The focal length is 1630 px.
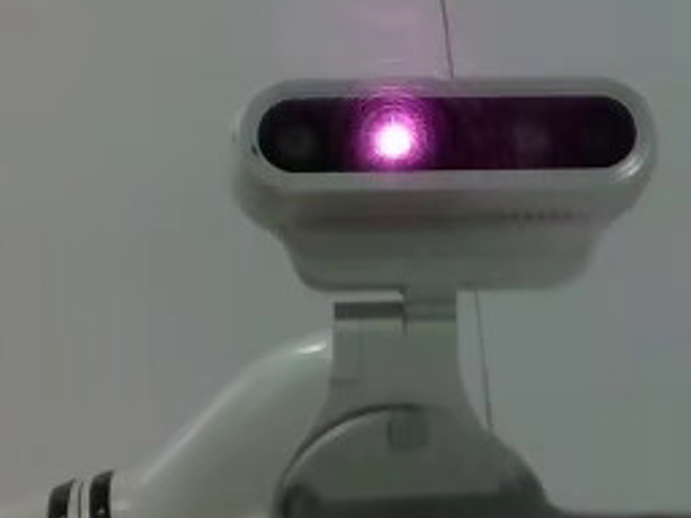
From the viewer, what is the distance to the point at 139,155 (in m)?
0.877

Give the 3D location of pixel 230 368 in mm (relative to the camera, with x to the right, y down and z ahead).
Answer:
(-59, 56, 861)

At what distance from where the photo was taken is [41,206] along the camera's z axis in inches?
34.37

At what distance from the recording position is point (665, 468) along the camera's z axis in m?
0.859

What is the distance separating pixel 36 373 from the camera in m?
0.860

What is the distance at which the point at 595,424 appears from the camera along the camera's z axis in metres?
0.861

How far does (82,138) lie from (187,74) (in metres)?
0.064

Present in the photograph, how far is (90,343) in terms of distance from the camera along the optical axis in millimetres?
862

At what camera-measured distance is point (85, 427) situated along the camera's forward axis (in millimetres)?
856

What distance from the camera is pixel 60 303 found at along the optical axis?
0.866 metres

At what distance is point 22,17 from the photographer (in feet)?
2.906

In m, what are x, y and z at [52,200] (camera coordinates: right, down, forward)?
(-0.151, -0.031, 0.874)

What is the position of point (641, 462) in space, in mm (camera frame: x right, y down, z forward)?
(156, 108, 859)
